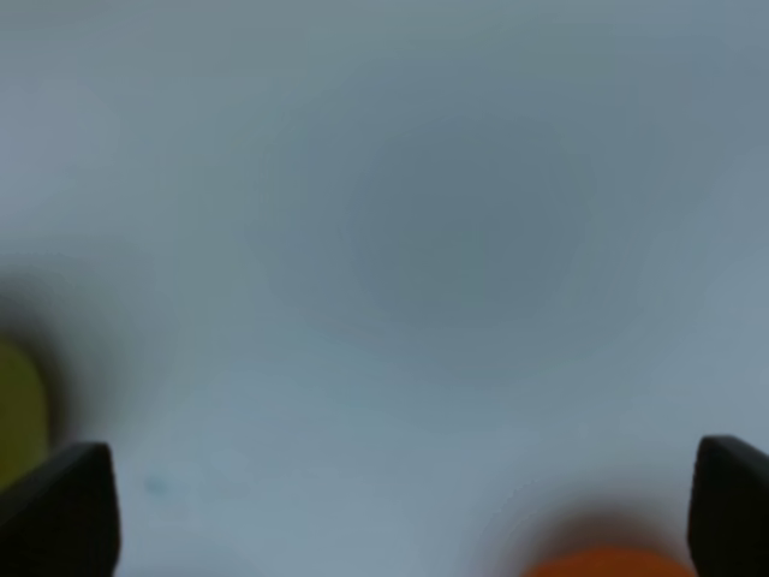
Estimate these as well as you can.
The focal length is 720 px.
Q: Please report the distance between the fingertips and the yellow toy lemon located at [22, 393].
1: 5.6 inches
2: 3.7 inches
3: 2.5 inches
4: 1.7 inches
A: 1
